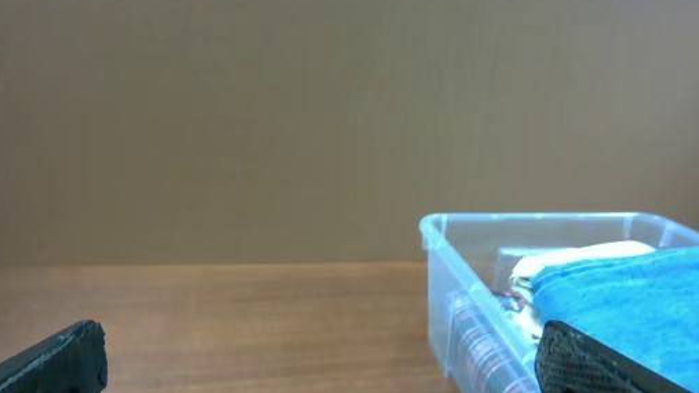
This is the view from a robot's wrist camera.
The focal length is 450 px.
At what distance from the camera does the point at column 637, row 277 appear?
34.6 centimetres
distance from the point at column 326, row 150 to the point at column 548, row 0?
33.8 centimetres
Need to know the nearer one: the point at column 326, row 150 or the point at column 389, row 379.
the point at column 389, row 379
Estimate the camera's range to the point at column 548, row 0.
56.6 centimetres
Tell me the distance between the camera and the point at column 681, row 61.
61.6 centimetres
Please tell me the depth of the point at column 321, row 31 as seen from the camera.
54.4 centimetres
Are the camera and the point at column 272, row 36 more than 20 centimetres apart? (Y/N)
Y
